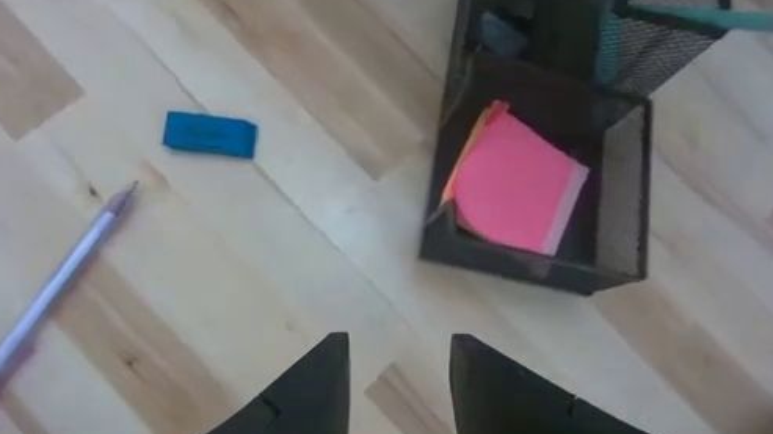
Along the tool axis, the teal pencil near [703, 18] sits beyond the tool tip by 15.6 centimeters.
In the left-right direction, the teal pencil near [703, 18] is displaced from the claw by 14.6 centimeters right.
Judging by the wrist camera, the tool tip reaches alignment with the teal pencil near [703, 18] by moving up.
